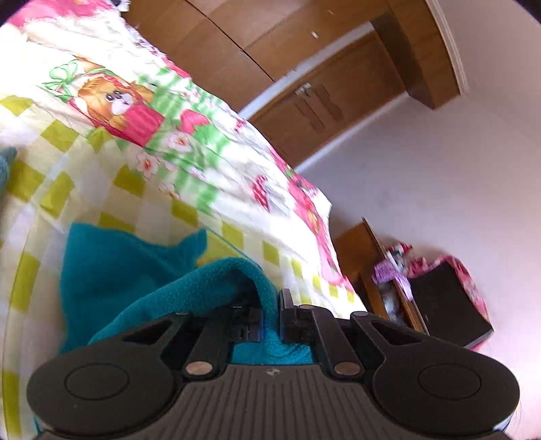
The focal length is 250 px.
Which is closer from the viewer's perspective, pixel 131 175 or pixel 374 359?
pixel 374 359

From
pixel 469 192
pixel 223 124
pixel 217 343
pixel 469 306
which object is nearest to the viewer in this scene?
pixel 217 343

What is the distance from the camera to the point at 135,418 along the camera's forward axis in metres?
0.038

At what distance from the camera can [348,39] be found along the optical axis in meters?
1.970

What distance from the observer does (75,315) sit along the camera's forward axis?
0.184m

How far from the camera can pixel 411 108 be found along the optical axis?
239.1 cm

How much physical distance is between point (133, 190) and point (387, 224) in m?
2.096

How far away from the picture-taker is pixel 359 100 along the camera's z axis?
2.534m

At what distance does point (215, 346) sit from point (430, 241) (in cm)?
207.8

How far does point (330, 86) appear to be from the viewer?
2390 millimetres

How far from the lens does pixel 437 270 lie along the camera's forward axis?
1.507m

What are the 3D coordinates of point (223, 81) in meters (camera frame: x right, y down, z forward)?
(-0.397, -1.258, 1.770)

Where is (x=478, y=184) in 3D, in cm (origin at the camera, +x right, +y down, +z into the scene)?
(174.8, -42.8, 157.1)

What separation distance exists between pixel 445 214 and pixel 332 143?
1.718 meters

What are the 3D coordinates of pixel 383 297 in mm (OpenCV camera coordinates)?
(641, 355, 1317)

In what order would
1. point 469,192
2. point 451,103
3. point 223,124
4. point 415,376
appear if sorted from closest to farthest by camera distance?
point 415,376 → point 223,124 → point 469,192 → point 451,103

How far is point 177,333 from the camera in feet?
0.247

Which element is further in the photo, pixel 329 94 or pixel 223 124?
pixel 329 94

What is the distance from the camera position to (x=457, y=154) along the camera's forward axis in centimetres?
179.9

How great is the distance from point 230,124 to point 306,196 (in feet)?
1.561

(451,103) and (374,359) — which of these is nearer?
(374,359)

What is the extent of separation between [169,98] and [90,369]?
0.669m

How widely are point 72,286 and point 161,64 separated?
0.715 m
